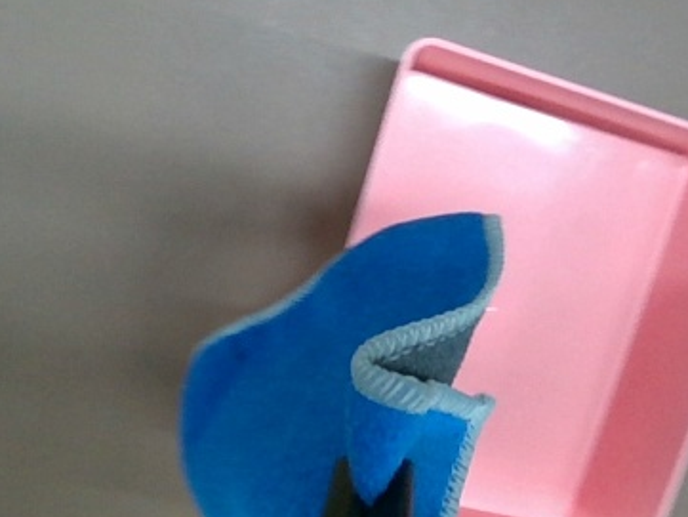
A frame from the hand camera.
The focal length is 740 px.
pink bin pixel:
(608,260)
blue cloth pixel:
(323,378)
